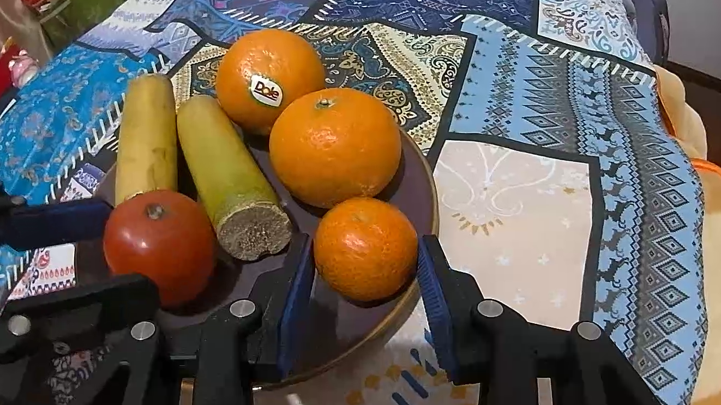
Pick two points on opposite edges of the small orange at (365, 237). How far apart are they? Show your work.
Real span ≈ 3.8 cm
Endpoints: (365, 197), (365, 303)
Span in the image = 303 - 197 = 106 px
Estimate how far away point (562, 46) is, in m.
0.242
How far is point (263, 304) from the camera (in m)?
0.080
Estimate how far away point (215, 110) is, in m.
0.177
